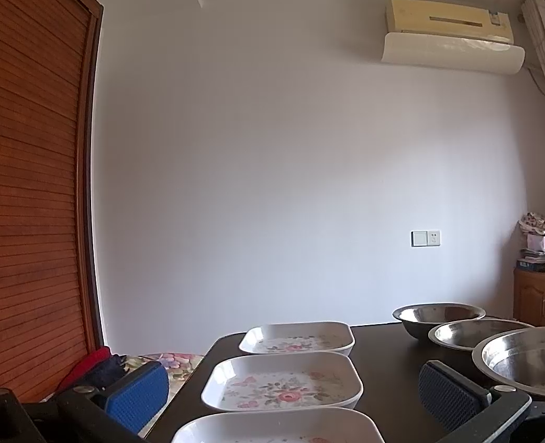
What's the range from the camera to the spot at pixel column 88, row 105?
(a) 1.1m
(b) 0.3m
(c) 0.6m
(a) 1.1m
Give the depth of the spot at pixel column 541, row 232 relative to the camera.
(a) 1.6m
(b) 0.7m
(a) 1.6m
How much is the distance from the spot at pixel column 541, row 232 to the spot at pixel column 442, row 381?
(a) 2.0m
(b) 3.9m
(a) 2.0m
